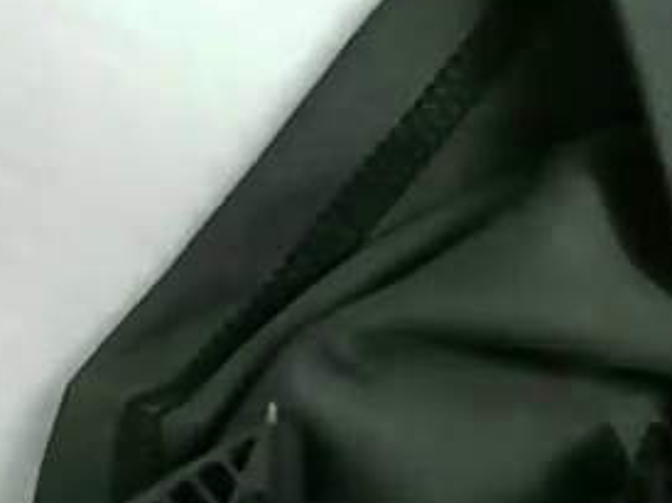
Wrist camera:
Input: How far does the point at <283, 199> lie from the point of view of this shot? Use inches.
Output: 5.2 inches
Input: Estimate depth: the point at <109, 376>. Use inches.
Output: 5.4 inches
Input: How far does the point at <405, 280> lie from the point of view of this shot? Use inches.
Output: 4.8 inches
Input: How far off is the point at <366, 482> from whoever took this picture? Use inches.
Output: 4.8 inches
Input: Give me the depth of the point at <577, 501>. Use inches.
Output: 5.0 inches
